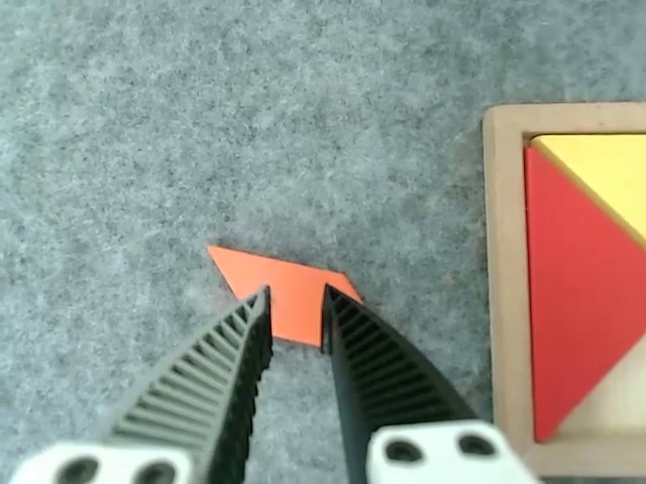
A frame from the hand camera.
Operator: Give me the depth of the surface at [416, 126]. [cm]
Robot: 15.0cm.
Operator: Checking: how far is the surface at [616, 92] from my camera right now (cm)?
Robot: 14.8cm.
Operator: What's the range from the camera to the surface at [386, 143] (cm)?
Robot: 15.1cm.
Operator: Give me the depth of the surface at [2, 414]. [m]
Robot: 0.153m.
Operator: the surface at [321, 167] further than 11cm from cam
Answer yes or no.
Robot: Yes.
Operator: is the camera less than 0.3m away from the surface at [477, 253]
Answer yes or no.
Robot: Yes.
